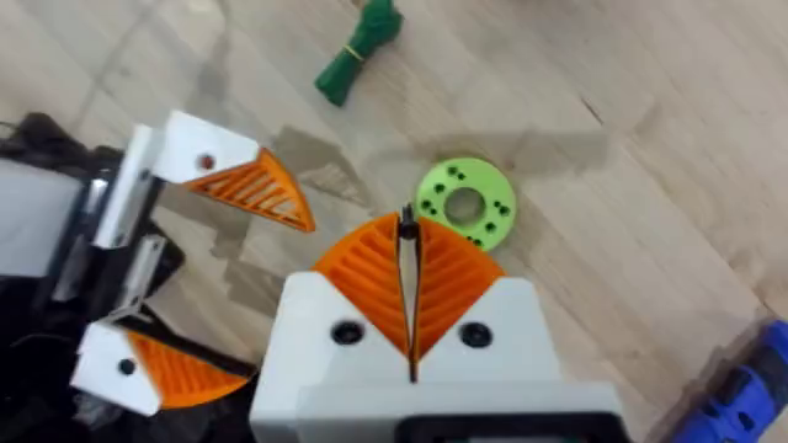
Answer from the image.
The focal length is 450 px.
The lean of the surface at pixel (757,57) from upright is 90°.
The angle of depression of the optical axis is 78°.
